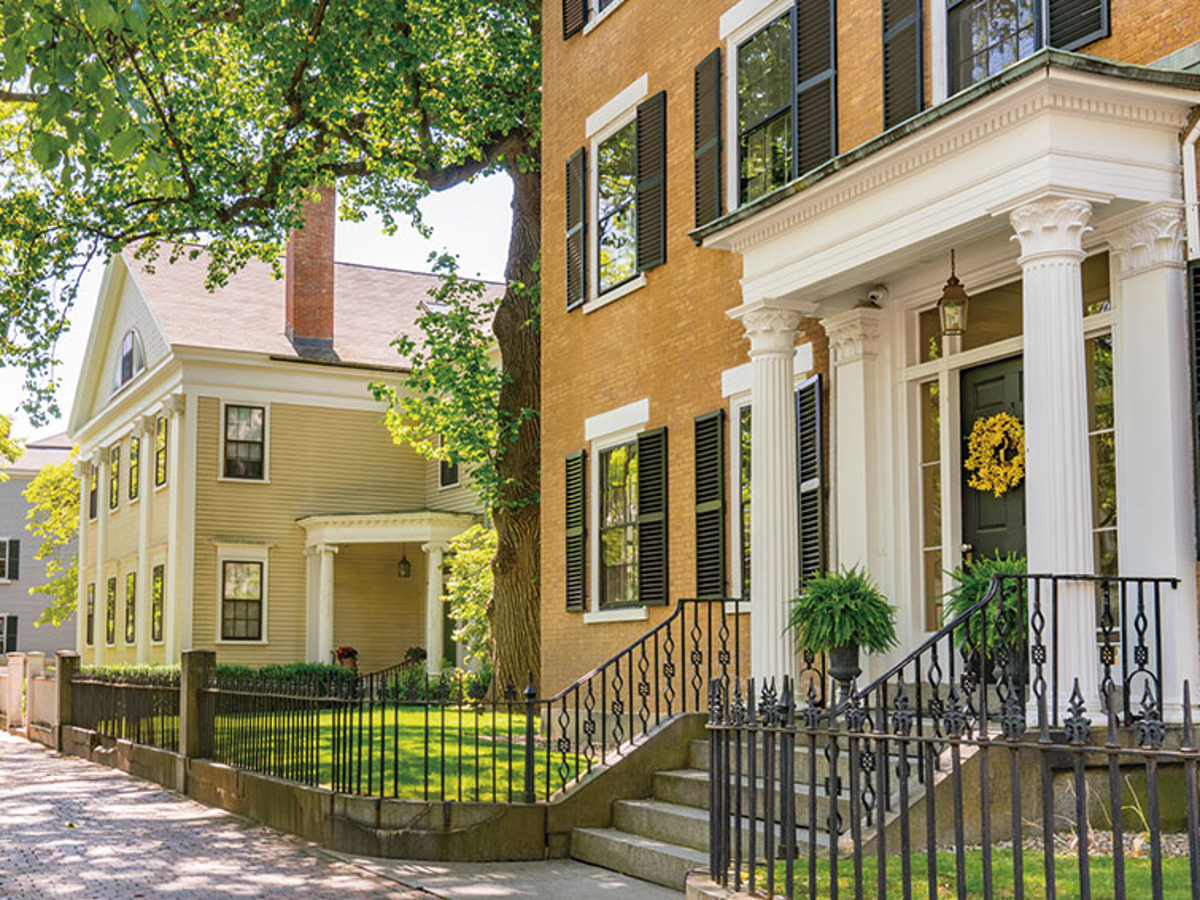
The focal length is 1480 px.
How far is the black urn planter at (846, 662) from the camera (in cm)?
1101.6
